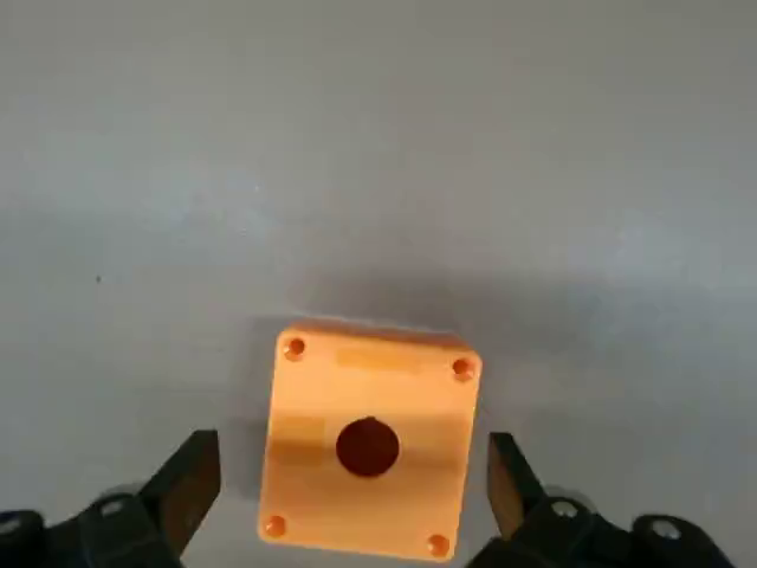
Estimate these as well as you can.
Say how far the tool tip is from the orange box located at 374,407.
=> Around 1.2 cm
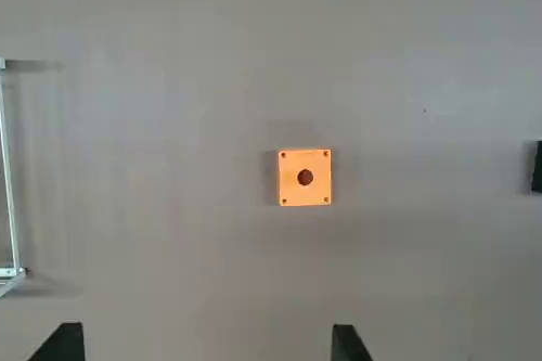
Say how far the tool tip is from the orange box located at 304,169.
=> Around 44.2 cm
